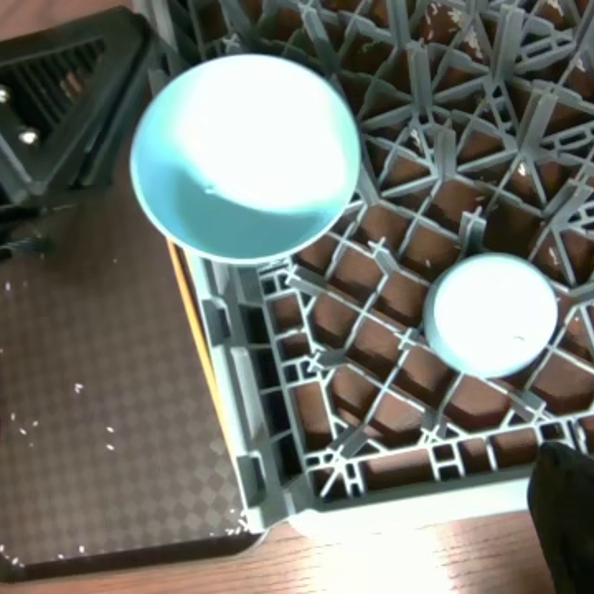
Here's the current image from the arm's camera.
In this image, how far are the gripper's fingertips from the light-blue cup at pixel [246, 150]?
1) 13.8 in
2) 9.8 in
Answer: 2
